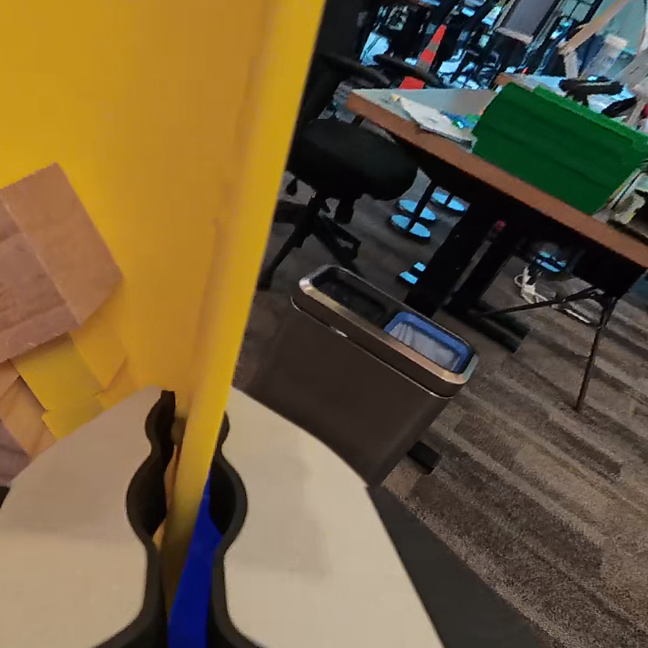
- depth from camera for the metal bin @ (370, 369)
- It's 1302 mm away.
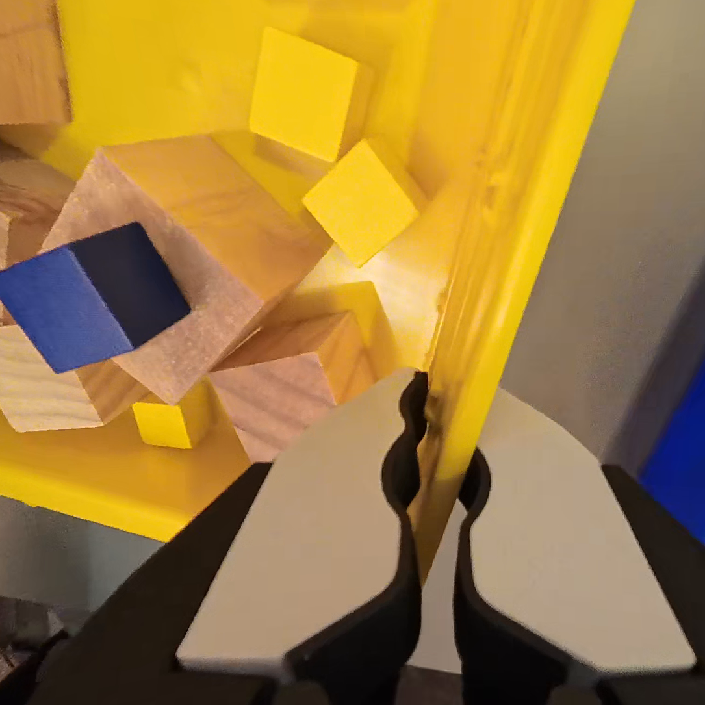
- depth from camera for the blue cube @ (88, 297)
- It's 128 mm away.
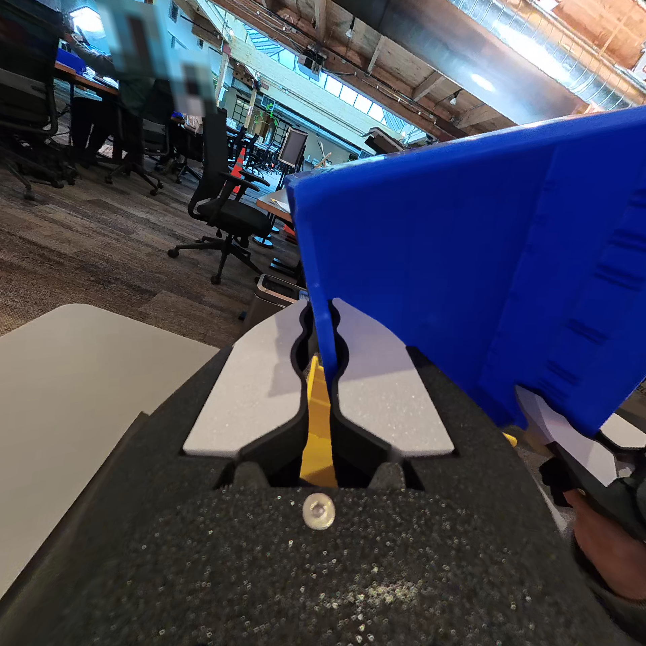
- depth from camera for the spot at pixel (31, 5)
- It's 1402 mm away.
